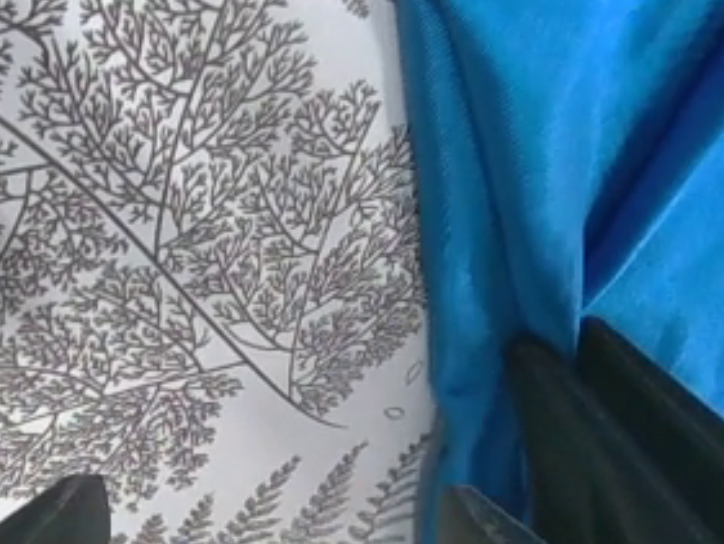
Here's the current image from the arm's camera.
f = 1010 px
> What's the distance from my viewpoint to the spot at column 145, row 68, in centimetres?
about 14.2 centimetres
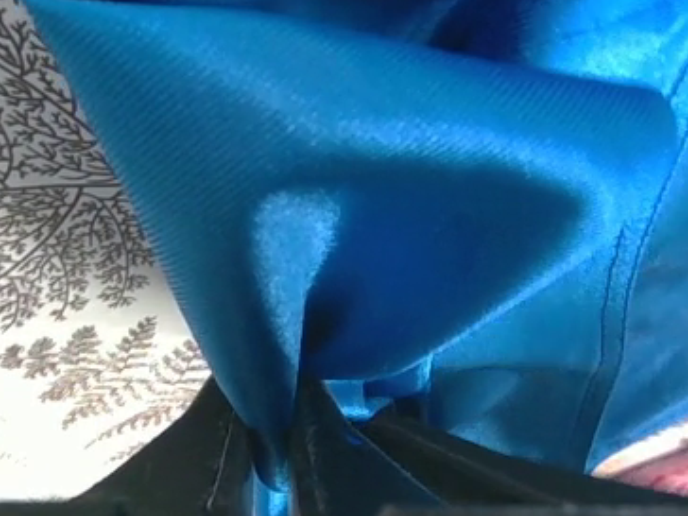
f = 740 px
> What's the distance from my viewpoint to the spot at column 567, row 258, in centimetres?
about 12.6 centimetres
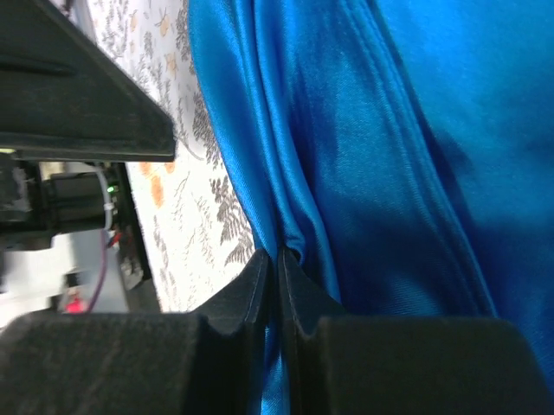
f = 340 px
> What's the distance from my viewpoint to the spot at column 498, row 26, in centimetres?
about 8.2 centimetres
